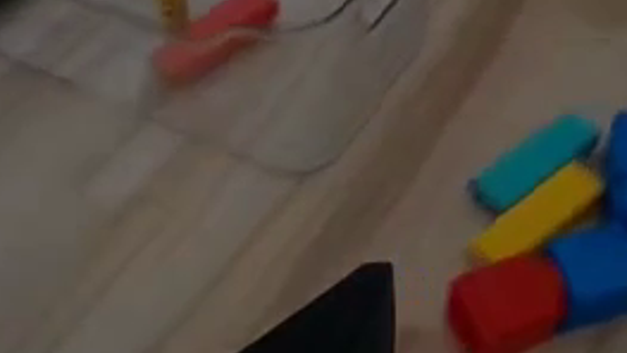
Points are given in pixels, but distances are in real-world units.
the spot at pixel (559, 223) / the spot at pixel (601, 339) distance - 0.058 metres
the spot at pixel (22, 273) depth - 0.382 metres
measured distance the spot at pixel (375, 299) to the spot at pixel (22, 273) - 0.321 metres
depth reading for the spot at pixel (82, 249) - 0.387 metres
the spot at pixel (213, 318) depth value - 0.359 metres
